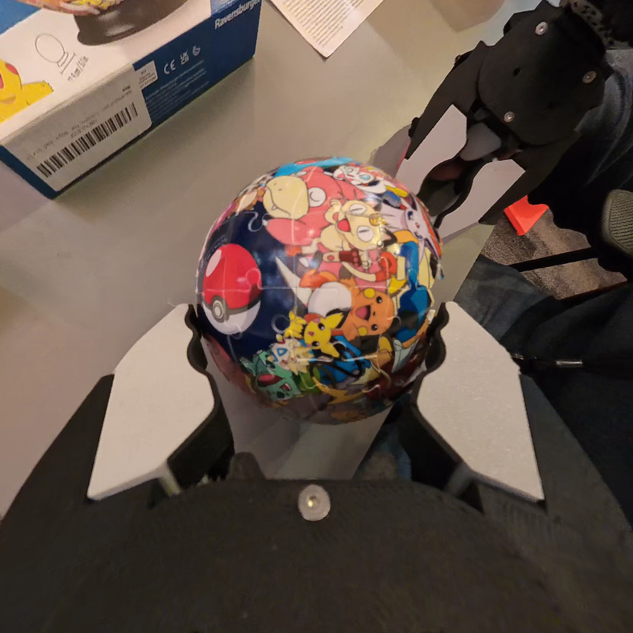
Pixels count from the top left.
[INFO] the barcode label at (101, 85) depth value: 0.141m
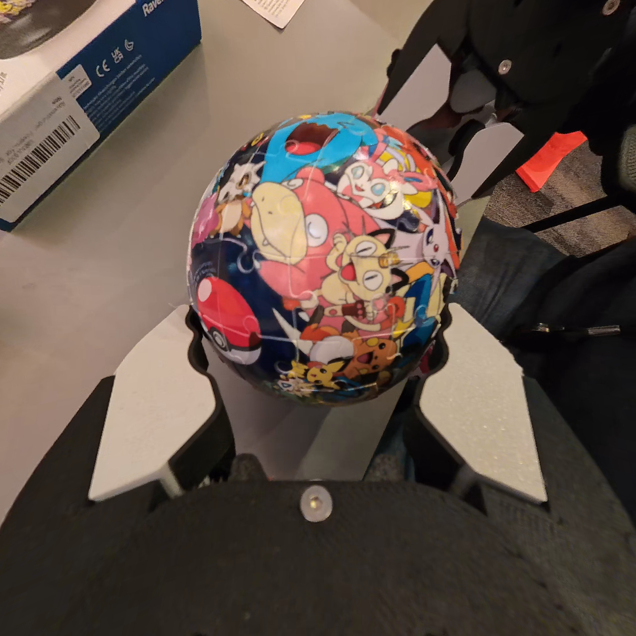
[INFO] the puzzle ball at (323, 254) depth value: 0.077m
